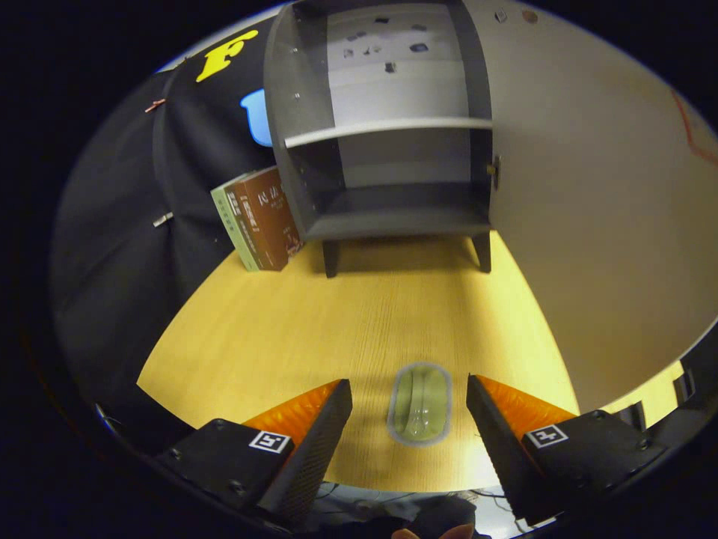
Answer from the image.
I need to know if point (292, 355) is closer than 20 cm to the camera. No
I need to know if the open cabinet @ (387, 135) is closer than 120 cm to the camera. Yes
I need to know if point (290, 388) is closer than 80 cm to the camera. Yes
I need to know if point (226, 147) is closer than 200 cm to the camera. Yes
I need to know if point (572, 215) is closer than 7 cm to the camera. No
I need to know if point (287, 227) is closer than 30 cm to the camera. No
